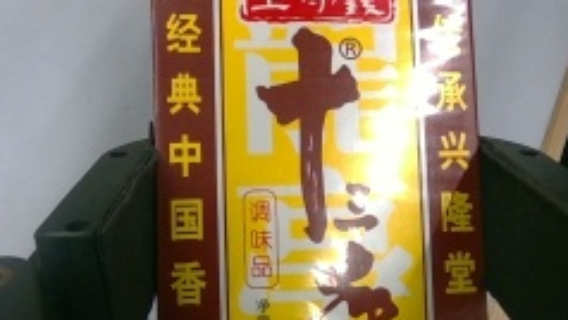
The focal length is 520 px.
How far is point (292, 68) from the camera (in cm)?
8.4
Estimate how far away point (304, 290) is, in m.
0.082
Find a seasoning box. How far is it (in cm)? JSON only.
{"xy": [320, 259], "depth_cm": 8.2}
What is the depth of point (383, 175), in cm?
8.4
